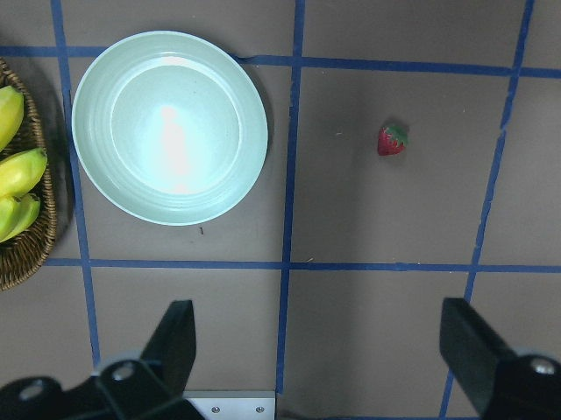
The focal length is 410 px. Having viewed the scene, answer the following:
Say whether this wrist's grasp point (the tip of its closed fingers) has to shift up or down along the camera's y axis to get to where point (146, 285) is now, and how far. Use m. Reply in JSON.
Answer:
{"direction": "down", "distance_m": 0.055}

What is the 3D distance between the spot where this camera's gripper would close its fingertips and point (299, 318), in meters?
0.378

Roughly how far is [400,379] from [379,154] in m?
0.320

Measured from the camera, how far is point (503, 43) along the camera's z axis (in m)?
0.431

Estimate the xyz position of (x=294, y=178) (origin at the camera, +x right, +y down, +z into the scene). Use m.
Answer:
(0.009, -0.035, 0.464)

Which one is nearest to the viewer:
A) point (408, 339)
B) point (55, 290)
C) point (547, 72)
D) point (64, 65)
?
point (64, 65)

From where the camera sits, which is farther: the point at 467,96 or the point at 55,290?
the point at 55,290

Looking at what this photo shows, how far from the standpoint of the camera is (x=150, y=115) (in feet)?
1.405

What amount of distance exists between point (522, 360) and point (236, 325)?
1.476 feet

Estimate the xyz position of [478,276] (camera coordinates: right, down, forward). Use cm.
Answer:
(24.2, 8.5, 51.9)

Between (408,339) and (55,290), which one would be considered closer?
(55,290)

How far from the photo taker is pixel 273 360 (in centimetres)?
54.2

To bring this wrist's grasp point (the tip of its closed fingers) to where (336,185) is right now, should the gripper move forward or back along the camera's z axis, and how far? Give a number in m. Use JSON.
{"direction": "forward", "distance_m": 0.311}

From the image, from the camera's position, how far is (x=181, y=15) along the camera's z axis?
405mm

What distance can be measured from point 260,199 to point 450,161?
0.723ft

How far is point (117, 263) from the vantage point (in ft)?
1.593

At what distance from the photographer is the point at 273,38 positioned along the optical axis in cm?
41.7

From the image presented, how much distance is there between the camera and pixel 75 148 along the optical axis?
414mm

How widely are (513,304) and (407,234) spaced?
7.25 inches

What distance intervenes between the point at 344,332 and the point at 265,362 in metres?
0.113

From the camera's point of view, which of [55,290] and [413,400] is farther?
[413,400]

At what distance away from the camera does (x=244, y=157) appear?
1.447ft

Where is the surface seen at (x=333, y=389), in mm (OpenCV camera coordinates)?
(64, 250, 564)

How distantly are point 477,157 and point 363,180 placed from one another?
0.437 ft

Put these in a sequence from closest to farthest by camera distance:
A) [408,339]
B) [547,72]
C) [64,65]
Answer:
[64,65] < [547,72] < [408,339]

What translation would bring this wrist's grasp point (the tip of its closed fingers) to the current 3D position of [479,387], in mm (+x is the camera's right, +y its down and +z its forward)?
(42, 11, -45)

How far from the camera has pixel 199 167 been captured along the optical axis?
44.8 centimetres
